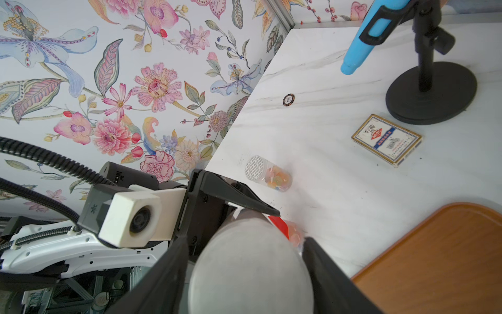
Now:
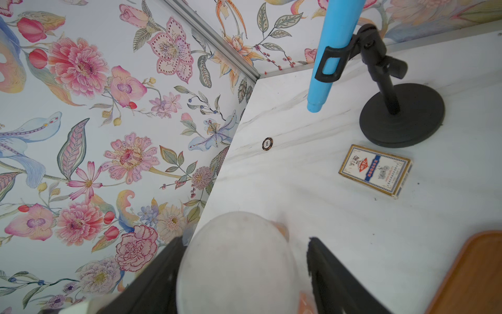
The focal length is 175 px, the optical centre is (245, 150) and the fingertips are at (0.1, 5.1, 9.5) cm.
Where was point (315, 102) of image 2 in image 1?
[351, 63]
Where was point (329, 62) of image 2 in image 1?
[378, 23]
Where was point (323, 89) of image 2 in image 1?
[362, 51]
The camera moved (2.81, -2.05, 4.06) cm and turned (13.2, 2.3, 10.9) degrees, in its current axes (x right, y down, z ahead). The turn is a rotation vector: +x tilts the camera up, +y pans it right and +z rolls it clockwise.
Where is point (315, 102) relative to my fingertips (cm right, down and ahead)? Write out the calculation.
Same point in image 1: (351, 63)
Lens distortion: small
With the camera's turn undone = (351, 63) rotated by (-13.2, -2.3, -10.9) degrees = (320, 95)
Shift in y = 95 - 102 = -7 px, too small to triangulate
Estimated depth ≈ 28.3 cm
Right of the camera ≈ 11.4 cm
Down from the camera ≈ -7.3 cm
From the fingertips = (right, down, depth) - fingertips = (11.4, -7.3, 28.3) - (0.1, 5.1, 9.5) = (11.3, -12.4, 18.8) cm
Between the fingers? no
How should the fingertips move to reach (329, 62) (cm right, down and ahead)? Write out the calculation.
Same point in image 1: (378, 23)
Lens distortion: small
With the camera's turn undone = (378, 23) rotated by (-13.2, -2.3, -10.9) degrees = (332, 61)
Shift in x = 332 - 329 = 3 px, too small to triangulate
Estimated depth ≈ 21.9 cm
Right of the camera ≈ 10.5 cm
Down from the camera ≈ -10.3 cm
From the fingertips = (right, down, depth) - fingertips = (10.5, -10.3, 21.9) - (0.1, 5.1, 9.5) = (10.4, -15.4, 12.4) cm
Between the fingers? no
